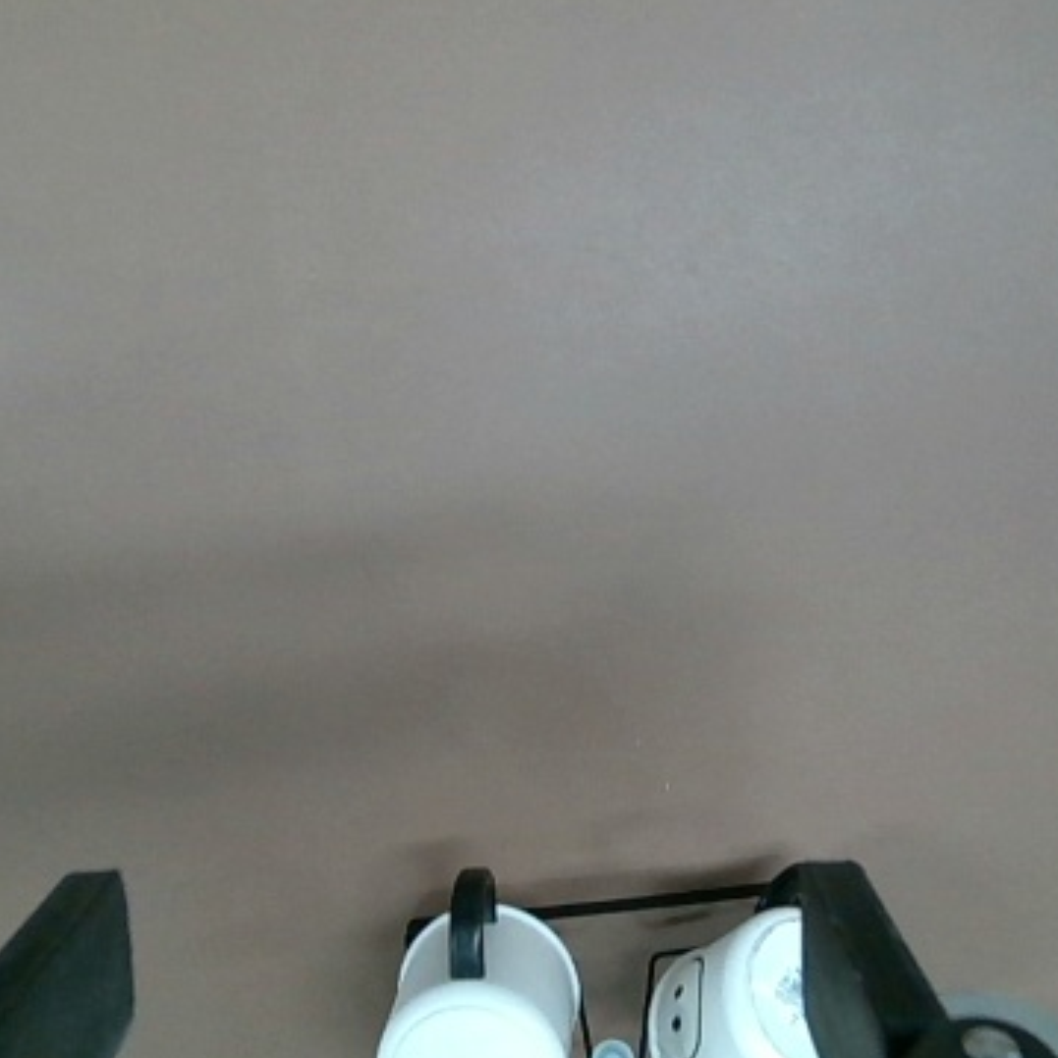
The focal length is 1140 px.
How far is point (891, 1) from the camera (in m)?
0.595
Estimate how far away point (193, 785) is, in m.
0.656
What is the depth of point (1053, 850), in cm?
64.3
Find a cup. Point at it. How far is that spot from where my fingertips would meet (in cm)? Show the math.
Where the fingertips would meet: at (468, 885), depth ≈ 16.4 cm
Cup: at (481, 1027), depth ≈ 50.6 cm
Forward = object depth - fingertip depth = 50.6 - 16.4 = 34.2 cm
Right of the fingertips ≈ -1.7 cm
Down from the fingertips ≈ 18.8 cm
Total distance = √(forward² + right² + down²) = √(34.2² + (-1.7)² + 18.8²) = 39.1 cm
